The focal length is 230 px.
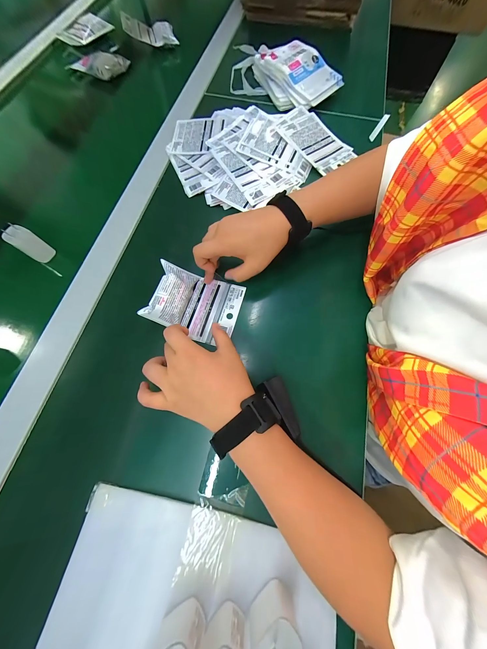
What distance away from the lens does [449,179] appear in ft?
0.58

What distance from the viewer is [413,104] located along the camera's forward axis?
1.61 m

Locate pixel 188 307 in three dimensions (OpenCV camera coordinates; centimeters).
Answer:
(-7.9, -2.8, 33.7)

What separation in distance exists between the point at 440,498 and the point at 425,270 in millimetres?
175

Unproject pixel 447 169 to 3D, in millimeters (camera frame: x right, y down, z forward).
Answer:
(168, -128, 175)

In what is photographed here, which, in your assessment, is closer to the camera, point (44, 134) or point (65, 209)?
point (44, 134)

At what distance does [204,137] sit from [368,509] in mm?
614

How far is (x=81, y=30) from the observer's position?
22.29 inches

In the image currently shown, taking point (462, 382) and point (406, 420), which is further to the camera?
point (406, 420)

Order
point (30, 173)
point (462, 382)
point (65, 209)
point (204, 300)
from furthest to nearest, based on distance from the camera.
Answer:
point (65, 209), point (30, 173), point (204, 300), point (462, 382)

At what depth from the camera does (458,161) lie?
0.17 m

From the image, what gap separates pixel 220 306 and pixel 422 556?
31.6 cm

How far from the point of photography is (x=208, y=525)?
256 mm

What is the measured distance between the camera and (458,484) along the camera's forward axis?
0.15m

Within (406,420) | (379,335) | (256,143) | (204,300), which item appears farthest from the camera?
(256,143)

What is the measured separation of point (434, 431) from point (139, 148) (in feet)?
4.71

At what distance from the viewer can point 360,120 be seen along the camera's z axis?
1.487 feet

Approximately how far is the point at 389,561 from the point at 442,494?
8.4 centimetres

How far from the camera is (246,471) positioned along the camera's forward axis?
23.3cm

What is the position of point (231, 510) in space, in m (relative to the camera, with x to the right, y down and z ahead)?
(-0.012, 0.206, 0.263)

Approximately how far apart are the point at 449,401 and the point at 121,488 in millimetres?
331

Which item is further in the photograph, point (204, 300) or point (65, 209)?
point (65, 209)

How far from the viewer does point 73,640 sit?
0.834 feet
